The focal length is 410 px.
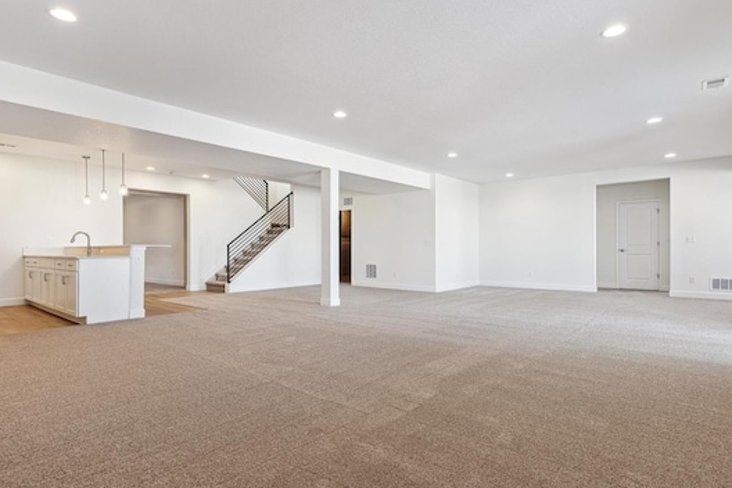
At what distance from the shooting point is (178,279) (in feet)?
38.0

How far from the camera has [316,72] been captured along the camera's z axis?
440cm

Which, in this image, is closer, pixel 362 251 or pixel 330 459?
pixel 330 459

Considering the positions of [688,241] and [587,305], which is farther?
[688,241]

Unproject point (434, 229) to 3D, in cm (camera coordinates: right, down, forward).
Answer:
(166, -34, 994)

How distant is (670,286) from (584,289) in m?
1.69

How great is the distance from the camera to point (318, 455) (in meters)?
2.04

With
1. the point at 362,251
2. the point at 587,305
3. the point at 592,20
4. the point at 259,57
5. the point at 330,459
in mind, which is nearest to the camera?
the point at 330,459

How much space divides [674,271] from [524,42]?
7783 millimetres

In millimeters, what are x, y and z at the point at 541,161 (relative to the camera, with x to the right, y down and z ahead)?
(3742, -1744, 8829)

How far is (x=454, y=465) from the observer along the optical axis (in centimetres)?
195

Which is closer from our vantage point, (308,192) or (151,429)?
(151,429)

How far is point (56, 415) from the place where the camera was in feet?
8.40

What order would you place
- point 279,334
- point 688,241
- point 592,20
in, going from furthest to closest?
point 688,241, point 279,334, point 592,20

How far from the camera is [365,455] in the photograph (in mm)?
2042

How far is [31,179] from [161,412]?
8100 millimetres

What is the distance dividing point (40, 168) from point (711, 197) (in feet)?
45.2

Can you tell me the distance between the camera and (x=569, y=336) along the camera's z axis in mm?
4821

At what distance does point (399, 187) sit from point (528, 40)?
630 cm

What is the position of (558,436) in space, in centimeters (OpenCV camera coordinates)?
(107, 108, 226)

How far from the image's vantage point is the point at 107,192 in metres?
9.18

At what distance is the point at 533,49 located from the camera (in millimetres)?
3891

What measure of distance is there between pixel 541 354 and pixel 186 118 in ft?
17.0
